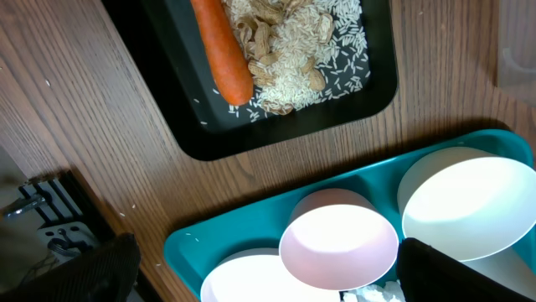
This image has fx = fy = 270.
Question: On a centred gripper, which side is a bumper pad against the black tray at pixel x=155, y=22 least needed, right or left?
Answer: right

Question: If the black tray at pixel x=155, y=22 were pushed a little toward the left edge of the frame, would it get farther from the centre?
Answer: yes

